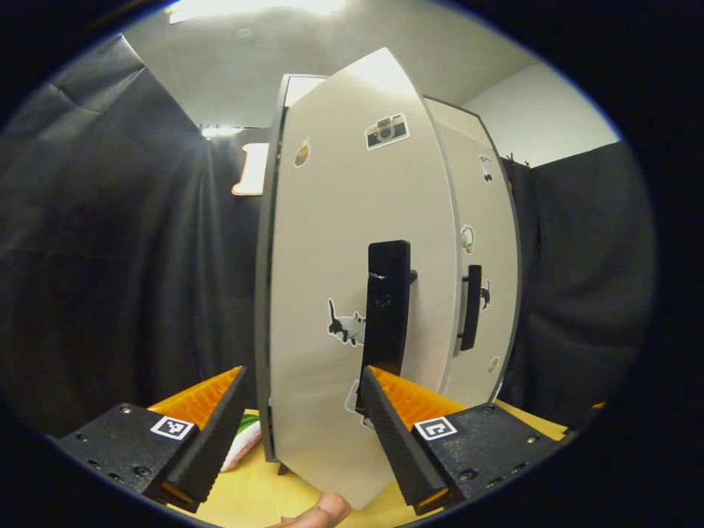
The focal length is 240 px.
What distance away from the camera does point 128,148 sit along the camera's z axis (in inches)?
11.12

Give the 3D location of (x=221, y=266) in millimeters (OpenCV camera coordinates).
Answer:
(-418, 9, 668)

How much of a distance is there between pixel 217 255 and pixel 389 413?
0.75 m

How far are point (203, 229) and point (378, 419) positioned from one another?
2.571ft

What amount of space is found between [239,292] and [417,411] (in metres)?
0.72

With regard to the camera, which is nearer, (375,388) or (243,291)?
(375,388)

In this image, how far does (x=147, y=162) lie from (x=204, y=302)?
520 millimetres

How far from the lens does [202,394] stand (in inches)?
3.22

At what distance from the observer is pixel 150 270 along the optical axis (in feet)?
1.48

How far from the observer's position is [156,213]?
0.46 metres

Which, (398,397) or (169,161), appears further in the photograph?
(169,161)

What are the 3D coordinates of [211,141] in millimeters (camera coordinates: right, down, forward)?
(-527, -567, 683)

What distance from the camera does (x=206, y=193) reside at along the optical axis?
669 millimetres

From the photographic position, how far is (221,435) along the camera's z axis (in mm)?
63

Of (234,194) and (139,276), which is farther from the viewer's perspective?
(234,194)

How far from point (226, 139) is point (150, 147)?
0.41 m

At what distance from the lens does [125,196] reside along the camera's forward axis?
319 mm

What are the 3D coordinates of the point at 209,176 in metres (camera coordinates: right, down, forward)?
(-0.501, -0.370, 0.678)

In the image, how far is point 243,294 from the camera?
27.29 inches

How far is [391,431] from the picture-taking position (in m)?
0.07

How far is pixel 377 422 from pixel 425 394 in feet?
0.10

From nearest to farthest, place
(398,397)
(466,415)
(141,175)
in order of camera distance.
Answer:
(466,415)
(398,397)
(141,175)

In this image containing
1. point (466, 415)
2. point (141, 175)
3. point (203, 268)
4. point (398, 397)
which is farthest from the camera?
point (203, 268)
